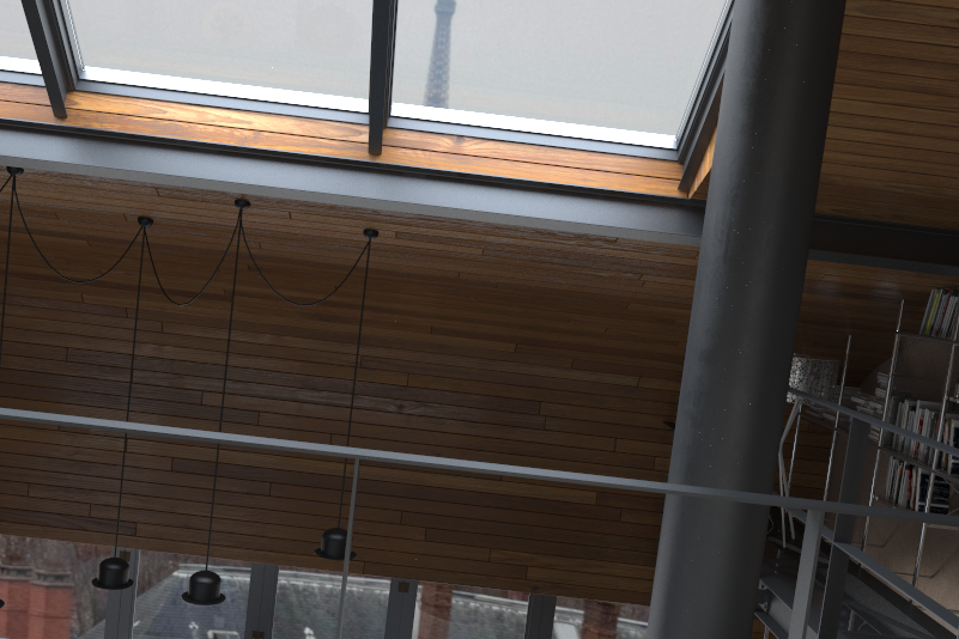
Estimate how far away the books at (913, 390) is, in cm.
540.1
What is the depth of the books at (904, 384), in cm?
541.5
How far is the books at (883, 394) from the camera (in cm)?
541.8
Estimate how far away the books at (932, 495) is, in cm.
495.5
